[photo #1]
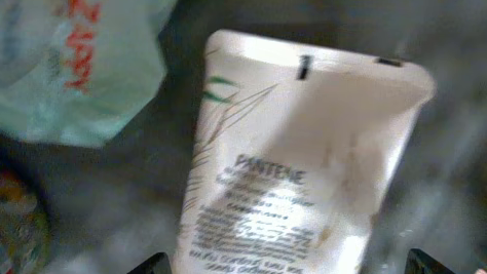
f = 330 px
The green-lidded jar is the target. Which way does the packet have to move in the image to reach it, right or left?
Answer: left
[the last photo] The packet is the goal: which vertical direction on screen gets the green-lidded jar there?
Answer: up
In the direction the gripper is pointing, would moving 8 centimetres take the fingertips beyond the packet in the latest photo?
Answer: yes
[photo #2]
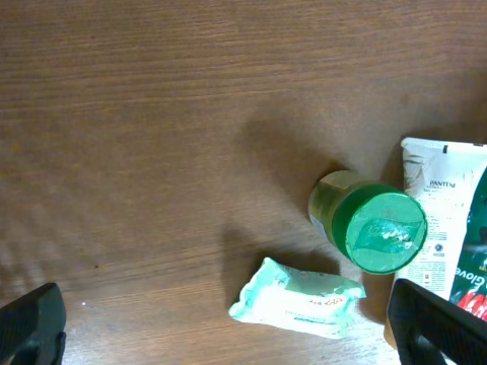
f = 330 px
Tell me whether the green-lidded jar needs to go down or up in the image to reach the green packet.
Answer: down
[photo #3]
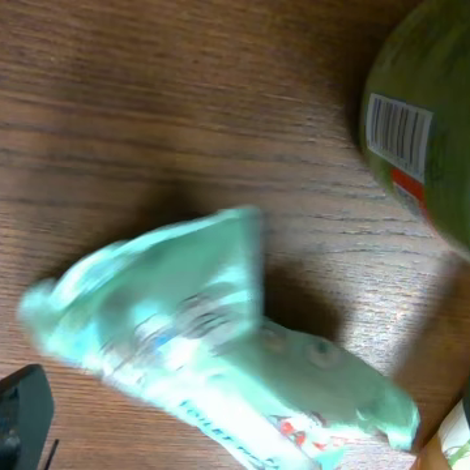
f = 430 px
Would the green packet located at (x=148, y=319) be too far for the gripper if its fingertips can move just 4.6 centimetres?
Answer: no
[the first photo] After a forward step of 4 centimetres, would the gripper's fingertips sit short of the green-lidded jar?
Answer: no
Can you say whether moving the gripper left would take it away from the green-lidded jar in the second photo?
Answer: yes
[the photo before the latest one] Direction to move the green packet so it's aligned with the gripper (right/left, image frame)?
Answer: left
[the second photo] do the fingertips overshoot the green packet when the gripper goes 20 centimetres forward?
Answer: yes
